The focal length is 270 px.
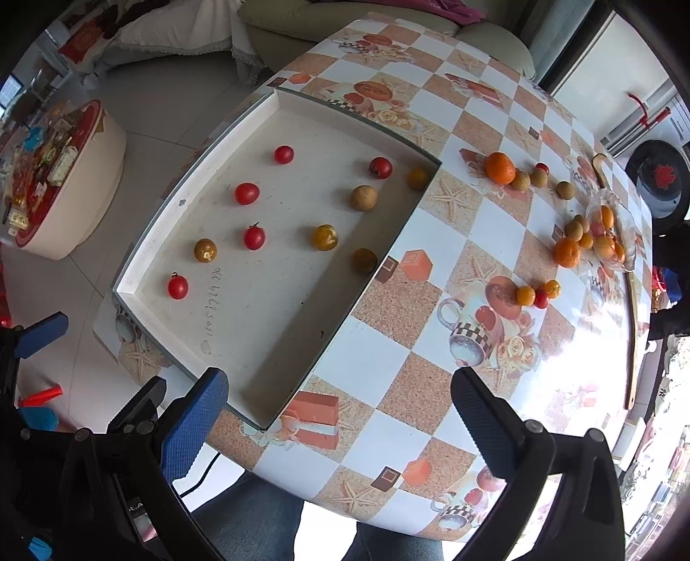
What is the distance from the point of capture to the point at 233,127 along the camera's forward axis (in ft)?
0.741

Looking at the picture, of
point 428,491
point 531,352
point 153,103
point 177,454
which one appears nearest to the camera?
point 177,454

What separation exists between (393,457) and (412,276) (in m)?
0.172

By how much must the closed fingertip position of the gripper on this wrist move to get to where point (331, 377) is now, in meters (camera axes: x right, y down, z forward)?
(-0.007, 0.036, 0.097)

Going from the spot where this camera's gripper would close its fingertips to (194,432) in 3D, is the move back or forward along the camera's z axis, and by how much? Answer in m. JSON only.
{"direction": "back", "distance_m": 0.055}

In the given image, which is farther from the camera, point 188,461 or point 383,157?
point 383,157

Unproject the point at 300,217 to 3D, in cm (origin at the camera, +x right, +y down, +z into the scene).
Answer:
(-3.6, -7.2, 23.9)

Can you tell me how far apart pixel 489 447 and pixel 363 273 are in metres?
0.181

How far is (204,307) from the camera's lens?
0.226 m

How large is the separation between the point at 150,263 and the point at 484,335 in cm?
35.5

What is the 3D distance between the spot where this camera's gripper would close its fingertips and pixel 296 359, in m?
0.103

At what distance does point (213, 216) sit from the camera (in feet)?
0.783

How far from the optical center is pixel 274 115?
10.23 inches

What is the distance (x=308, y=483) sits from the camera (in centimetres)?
20.6

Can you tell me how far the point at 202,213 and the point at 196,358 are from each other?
0.476 feet

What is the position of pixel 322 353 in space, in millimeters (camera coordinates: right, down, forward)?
(-12, 43, 193)

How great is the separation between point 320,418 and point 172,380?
151 mm

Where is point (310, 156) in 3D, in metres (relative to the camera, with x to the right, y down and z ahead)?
(-0.029, -0.144, 0.250)

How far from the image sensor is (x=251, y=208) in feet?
0.786

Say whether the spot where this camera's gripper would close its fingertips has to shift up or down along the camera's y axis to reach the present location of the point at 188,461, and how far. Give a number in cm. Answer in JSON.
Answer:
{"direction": "down", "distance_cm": 2.1}

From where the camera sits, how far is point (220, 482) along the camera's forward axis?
28.64 inches

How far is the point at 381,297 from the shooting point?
236 millimetres

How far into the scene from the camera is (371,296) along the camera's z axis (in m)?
0.236

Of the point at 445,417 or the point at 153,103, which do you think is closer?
the point at 445,417

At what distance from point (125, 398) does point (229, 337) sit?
999 millimetres

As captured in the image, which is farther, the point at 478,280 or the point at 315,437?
the point at 478,280

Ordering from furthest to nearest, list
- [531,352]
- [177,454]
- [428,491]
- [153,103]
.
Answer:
[153,103]
[531,352]
[428,491]
[177,454]
